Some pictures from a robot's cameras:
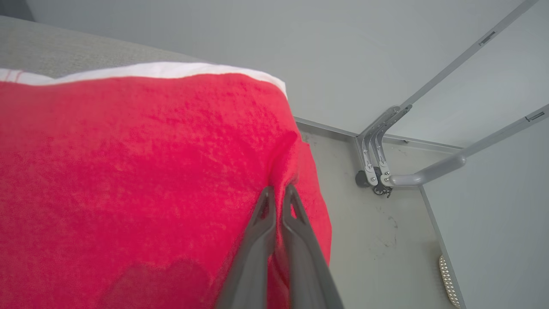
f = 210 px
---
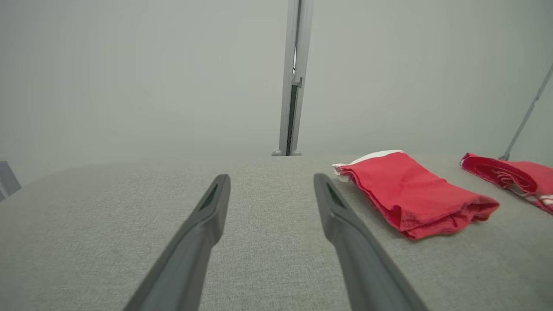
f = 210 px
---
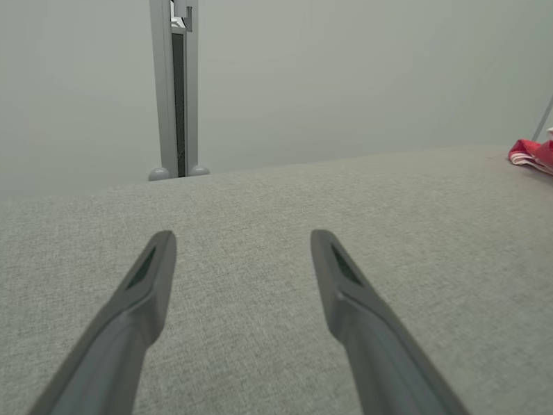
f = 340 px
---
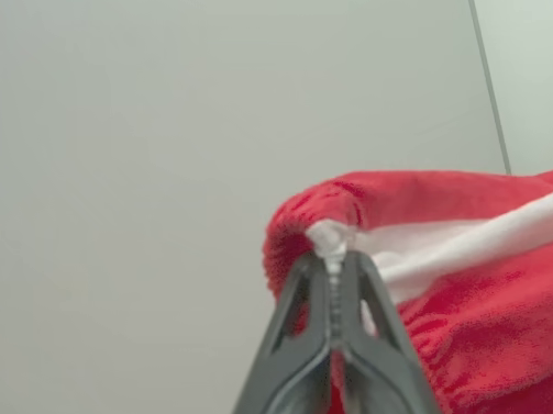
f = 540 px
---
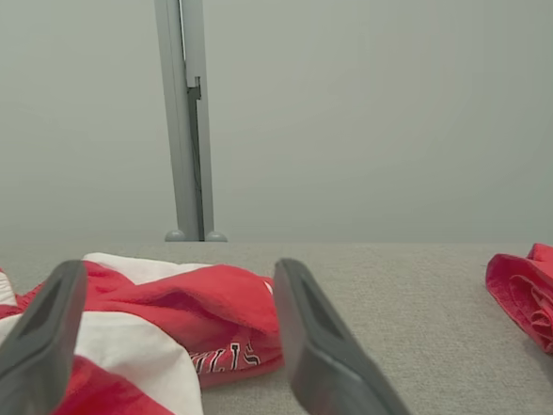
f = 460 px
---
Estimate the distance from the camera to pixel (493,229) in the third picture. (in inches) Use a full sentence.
The depth at pixel (493,229) in the third picture is 10.5 inches.

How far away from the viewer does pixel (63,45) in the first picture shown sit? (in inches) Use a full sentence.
From the look of it, pixel (63,45) in the first picture shown is 8.2 inches from the camera.

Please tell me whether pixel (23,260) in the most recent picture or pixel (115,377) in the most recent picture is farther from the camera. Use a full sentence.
Of the two, pixel (23,260) in the most recent picture and pixel (115,377) in the most recent picture, the farther is pixel (23,260) in the most recent picture.

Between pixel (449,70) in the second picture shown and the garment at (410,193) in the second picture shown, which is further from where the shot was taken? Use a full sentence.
Between the garment at (410,193) in the second picture shown and pixel (449,70) in the second picture shown, the more distant from the lens is pixel (449,70) in the second picture shown.

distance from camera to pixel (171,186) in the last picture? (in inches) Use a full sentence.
Along the camera's viewing axis, pixel (171,186) in the last picture is 31.6 inches out.

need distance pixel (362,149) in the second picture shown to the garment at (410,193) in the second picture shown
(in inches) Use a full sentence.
The 3D distance between pixel (362,149) in the second picture shown and the garment at (410,193) in the second picture shown comes to 23.1 inches.

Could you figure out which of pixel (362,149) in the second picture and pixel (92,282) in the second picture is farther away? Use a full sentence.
Of pixel (362,149) in the second picture and pixel (92,282) in the second picture, the one with the larger depth is pixel (362,149) in the second picture.

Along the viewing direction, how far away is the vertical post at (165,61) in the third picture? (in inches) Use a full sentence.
The vertical post at (165,61) in the third picture has a depth from the camera of 21.9 inches.

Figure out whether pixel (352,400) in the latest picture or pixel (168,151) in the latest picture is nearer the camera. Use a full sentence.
Weighing pixel (168,151) in the latest picture against pixel (352,400) in the latest picture for camera distance, the nearer is pixel (352,400) in the latest picture.

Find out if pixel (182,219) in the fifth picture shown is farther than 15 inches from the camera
yes

